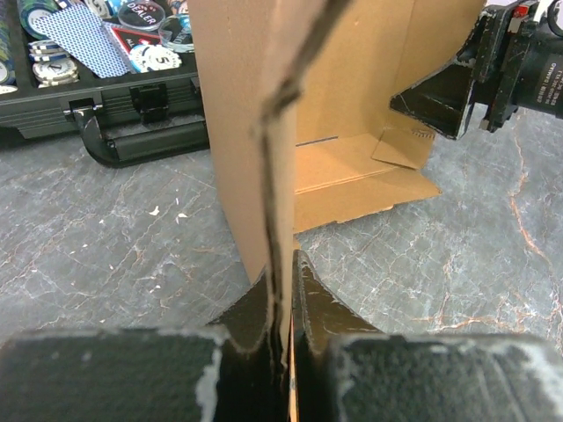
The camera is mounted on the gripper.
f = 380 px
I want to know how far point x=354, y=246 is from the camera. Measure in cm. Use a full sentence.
Point x=354, y=246 appears at a camera distance of 36.2 centimeters.
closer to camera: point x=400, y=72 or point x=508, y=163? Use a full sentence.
Comparing point x=400, y=72 and point x=508, y=163, the smaller distance from the camera belongs to point x=400, y=72.
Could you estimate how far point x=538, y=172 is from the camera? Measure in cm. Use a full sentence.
Point x=538, y=172 is at a depth of 45.5 centimeters.
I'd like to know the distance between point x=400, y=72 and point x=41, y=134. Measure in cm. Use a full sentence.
From point x=400, y=72 to point x=41, y=134 it is 35.2 centimeters.
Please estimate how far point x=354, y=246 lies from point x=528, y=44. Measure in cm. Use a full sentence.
As the crow flies, point x=354, y=246 to point x=528, y=44 is 21.0 centimeters.
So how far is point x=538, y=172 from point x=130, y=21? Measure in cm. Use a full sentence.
Point x=538, y=172 and point x=130, y=21 sit about 50.6 centimeters from each other.
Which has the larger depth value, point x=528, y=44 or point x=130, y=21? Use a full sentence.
Depth comparison of point x=528, y=44 and point x=130, y=21: the farther is point x=130, y=21.
